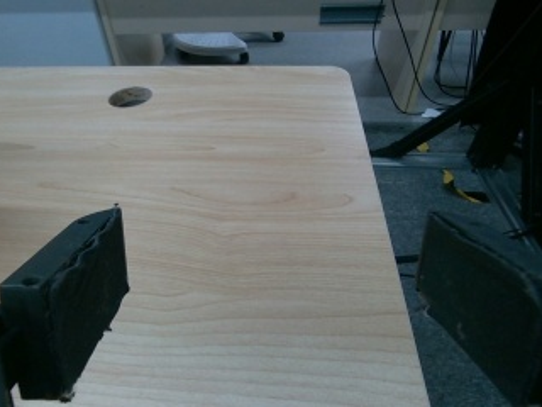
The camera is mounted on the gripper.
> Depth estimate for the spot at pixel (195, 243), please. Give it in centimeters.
Around 25.3 cm.
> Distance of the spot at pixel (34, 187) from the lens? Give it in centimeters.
Maybe 29.6 cm.
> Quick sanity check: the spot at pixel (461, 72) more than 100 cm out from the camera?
Yes
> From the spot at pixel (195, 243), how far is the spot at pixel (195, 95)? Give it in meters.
Straight line: 0.226 m.
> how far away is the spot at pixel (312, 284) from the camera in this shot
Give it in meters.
The camera is 0.231 m from the spot at pixel (312, 284).
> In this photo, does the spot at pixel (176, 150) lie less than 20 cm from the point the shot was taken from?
No
